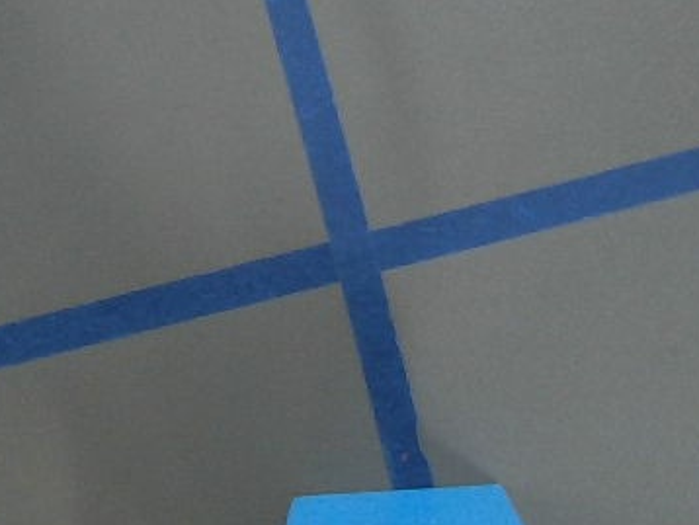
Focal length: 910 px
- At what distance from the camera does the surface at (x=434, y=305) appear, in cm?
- 21.7 centimeters
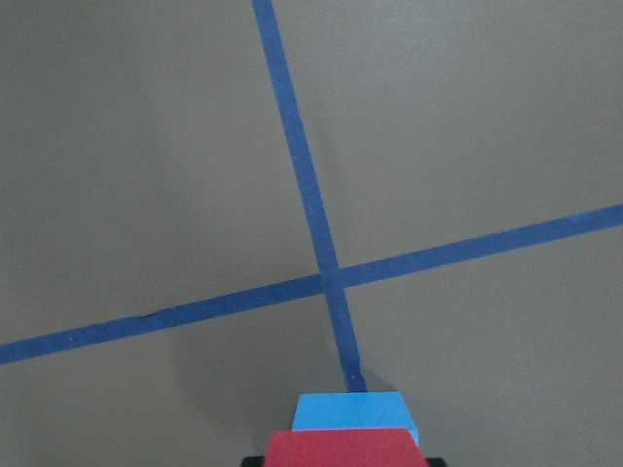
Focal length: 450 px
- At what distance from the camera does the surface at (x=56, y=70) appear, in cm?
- 23.4 centimeters
